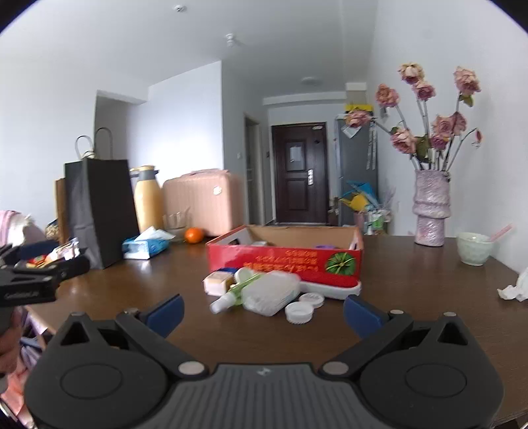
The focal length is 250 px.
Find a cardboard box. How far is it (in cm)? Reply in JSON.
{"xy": [292, 250], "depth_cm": 47.3}
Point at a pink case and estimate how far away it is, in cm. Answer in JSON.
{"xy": [211, 194], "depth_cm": 84.9}
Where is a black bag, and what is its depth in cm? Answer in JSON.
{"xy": [99, 198], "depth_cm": 58.8}
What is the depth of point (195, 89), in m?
2.882
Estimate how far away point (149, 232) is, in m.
0.669
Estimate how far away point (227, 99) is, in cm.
299.7
